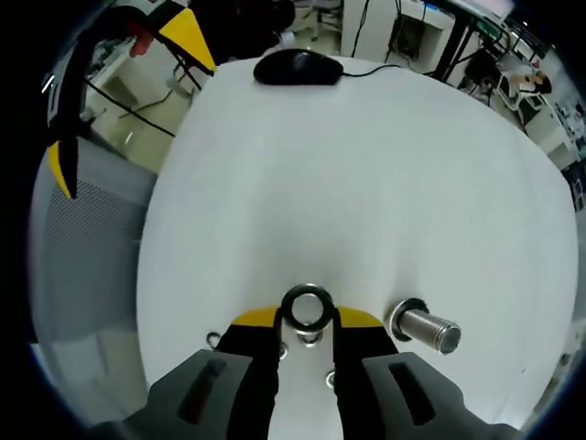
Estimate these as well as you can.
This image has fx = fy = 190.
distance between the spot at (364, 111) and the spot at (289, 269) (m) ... 0.17
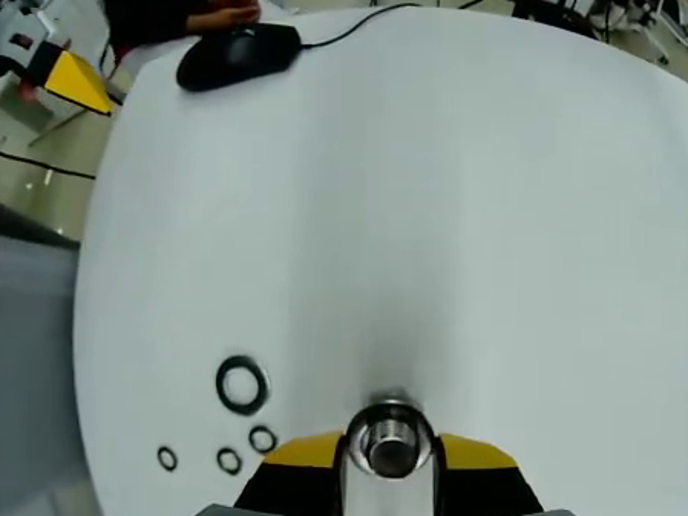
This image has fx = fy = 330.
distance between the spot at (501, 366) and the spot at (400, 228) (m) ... 0.09
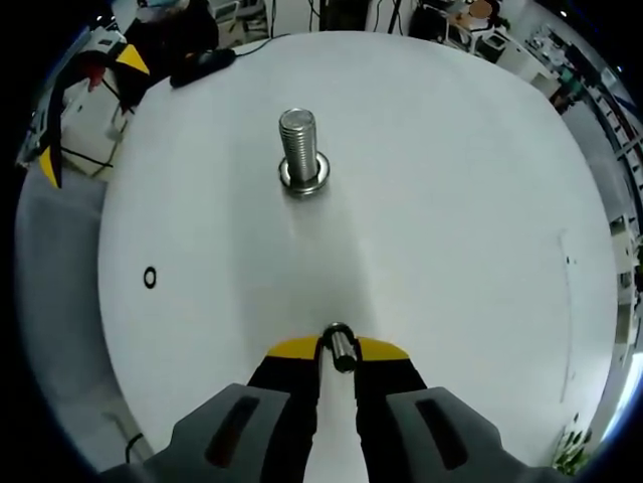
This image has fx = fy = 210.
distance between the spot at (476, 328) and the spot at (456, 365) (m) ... 0.03
